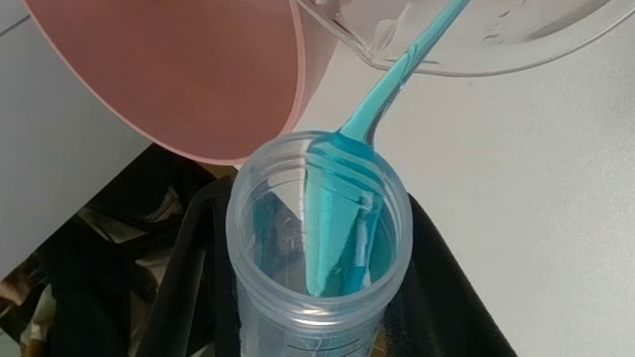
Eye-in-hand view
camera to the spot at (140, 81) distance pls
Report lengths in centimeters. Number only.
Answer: 26.8
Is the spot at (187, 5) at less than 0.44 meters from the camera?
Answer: yes
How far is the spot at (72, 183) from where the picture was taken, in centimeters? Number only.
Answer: 66.3
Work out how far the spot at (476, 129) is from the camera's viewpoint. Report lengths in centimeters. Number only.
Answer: 26.1
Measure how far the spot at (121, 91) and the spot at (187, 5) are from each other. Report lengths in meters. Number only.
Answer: 0.050
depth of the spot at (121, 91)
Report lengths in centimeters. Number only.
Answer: 26.5
